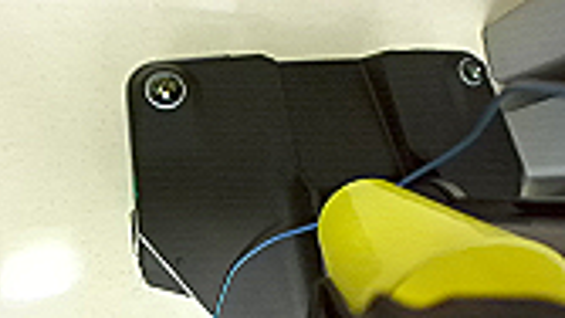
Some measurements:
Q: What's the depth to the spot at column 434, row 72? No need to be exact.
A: 56 cm
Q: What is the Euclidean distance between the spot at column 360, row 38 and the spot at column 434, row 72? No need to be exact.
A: 37 cm
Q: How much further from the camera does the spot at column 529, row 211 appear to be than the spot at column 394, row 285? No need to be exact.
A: 4 cm
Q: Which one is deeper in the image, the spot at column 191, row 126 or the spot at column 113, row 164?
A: the spot at column 113, row 164
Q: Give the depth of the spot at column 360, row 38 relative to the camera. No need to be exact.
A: 87 cm
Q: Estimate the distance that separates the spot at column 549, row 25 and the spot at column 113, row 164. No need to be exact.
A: 115 cm
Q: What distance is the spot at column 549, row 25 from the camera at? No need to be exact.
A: 81 cm
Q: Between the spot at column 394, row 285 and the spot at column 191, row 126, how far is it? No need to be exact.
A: 33 cm
